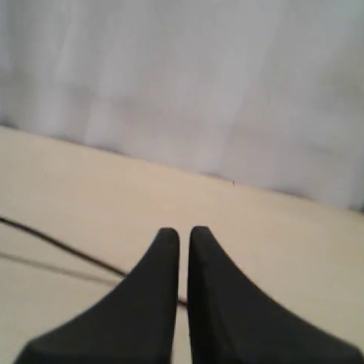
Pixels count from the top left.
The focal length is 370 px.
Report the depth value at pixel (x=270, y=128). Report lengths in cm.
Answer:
~67.7 centimeters
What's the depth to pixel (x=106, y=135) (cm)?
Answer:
~70.7 centimeters
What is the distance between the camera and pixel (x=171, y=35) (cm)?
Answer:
~60.5 centimeters
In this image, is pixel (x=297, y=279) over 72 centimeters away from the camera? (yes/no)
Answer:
No
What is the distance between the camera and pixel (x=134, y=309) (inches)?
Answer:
~2.8 inches
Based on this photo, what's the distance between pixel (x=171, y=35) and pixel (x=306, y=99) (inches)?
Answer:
~10.0 inches
